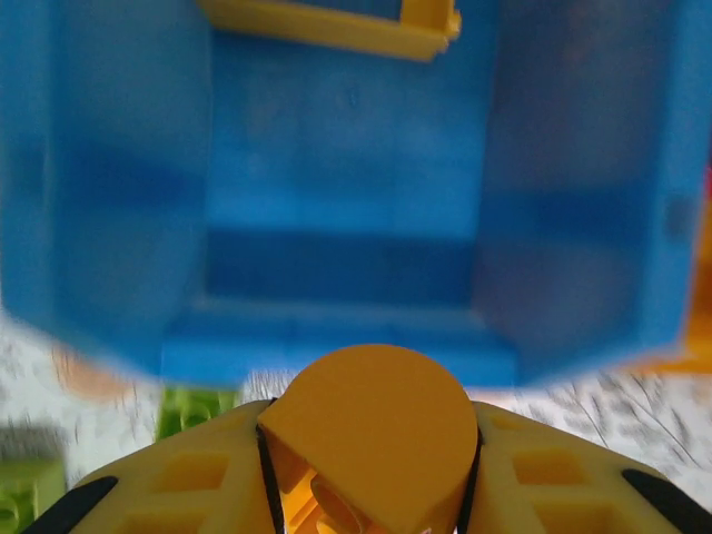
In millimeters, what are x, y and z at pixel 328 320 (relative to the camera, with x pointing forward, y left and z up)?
(184, 13, -23)

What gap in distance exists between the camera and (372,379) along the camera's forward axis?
0.256ft

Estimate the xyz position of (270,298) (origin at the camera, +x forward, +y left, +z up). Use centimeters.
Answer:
(20.2, 4.1, -1.4)

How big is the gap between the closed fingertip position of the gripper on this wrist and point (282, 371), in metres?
0.066

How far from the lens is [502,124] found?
0.612ft

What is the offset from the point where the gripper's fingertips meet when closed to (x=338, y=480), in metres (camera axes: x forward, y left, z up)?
(-0.031, 0.005, 0.003)

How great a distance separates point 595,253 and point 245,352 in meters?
0.115

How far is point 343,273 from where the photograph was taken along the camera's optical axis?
0.668ft

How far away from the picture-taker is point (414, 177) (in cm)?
20.1

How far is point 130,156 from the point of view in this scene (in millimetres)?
119

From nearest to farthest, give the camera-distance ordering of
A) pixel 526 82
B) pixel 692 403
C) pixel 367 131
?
pixel 526 82
pixel 367 131
pixel 692 403

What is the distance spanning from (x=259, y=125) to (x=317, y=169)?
32 mm

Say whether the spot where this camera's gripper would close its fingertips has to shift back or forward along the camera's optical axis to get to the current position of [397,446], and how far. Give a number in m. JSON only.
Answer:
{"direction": "back", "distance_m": 0.027}

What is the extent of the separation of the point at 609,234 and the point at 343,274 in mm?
116

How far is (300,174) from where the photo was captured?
19.6cm

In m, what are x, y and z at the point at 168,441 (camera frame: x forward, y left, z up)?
(0.073, 0.033, -0.030)

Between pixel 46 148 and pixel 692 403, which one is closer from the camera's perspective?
pixel 46 148

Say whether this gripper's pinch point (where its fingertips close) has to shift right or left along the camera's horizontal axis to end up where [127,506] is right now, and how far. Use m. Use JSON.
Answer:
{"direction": "left", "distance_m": 0.032}

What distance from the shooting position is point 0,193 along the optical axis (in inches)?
3.42

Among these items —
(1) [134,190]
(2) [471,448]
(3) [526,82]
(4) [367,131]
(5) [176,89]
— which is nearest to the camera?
(2) [471,448]

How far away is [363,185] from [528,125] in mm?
74

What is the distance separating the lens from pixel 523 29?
174mm

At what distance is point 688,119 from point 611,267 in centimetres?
3.8

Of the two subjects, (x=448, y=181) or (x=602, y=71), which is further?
(x=448, y=181)

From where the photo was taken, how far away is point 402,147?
0.653 feet

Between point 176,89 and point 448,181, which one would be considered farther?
point 448,181
